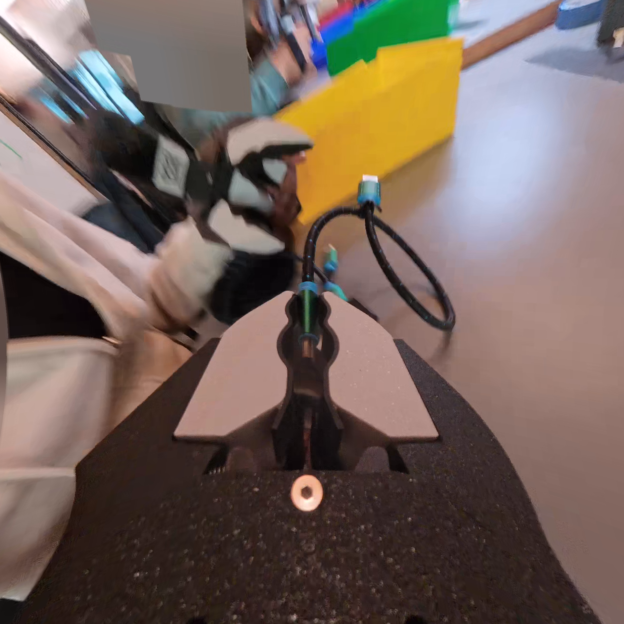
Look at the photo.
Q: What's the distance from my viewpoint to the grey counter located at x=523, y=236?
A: Approx. 23.0 cm
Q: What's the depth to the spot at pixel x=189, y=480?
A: Approx. 5.5 cm
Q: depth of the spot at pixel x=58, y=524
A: Approx. 19.8 cm
